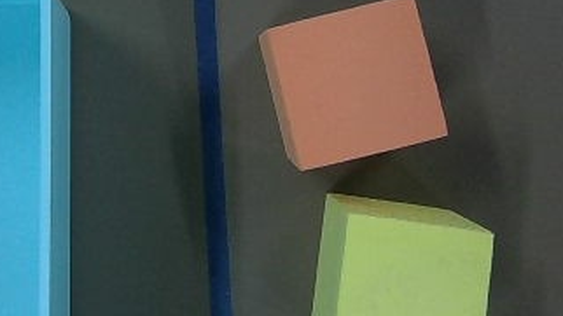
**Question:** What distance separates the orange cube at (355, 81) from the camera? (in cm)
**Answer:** Depth: 33.5cm.

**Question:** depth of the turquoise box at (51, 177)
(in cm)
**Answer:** Roughly 30.8cm.

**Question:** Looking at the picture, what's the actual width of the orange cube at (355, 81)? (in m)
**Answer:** That'd be about 0.066m.

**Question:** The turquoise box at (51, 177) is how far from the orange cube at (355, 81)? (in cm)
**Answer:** Around 12.9cm.

